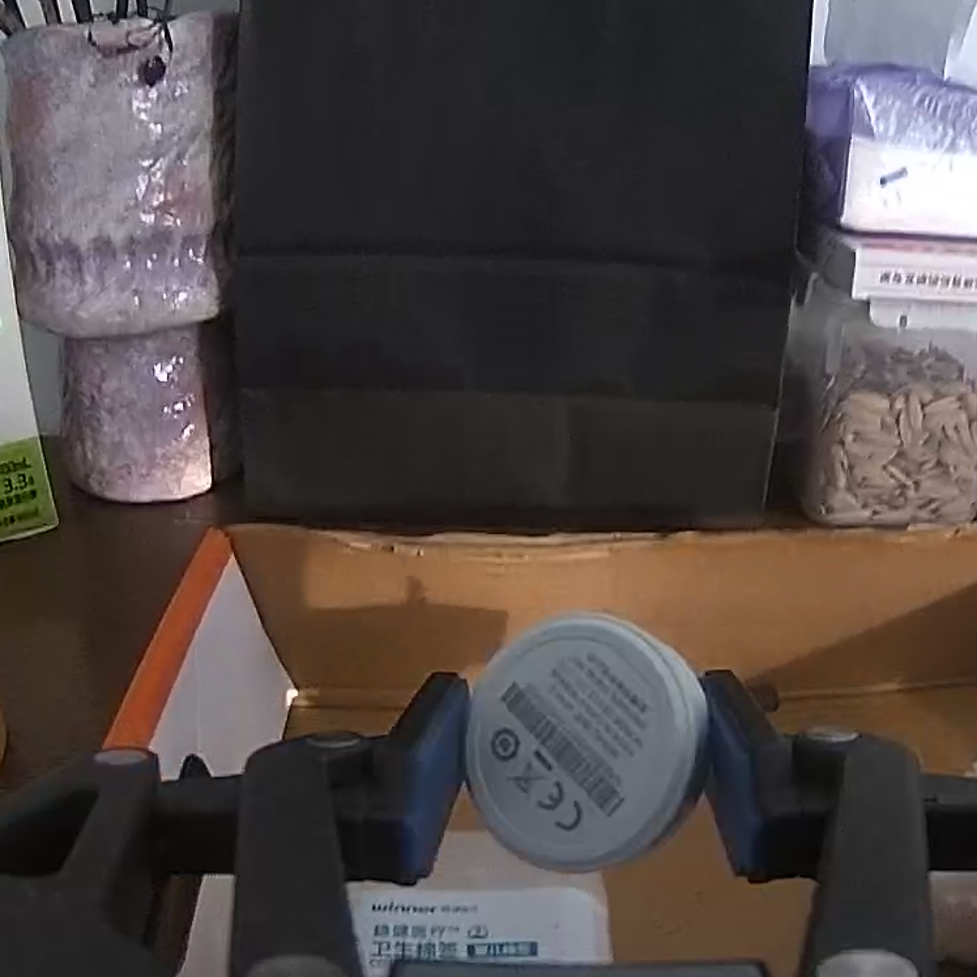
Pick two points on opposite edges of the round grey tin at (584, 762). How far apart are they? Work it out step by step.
Actual size ≈ 3.6 cm
Endpoints: (579, 871), (592, 614)
Apparent size = sqrt((592 - 579)^2 + (871 - 614)^2) = 257 px
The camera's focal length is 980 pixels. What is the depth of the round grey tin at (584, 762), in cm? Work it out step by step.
Depth = focal length * actual size / apparent size = 980 * 3.6 / 257 = 13.7 cm
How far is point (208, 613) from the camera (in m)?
0.265
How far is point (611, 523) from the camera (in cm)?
46.8
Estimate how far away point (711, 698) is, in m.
0.133
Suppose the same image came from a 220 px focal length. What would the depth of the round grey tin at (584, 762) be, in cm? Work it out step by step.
Depth = focal length * actual size / apparent size = 220 * 3.6 / 257 = 3.1 cm
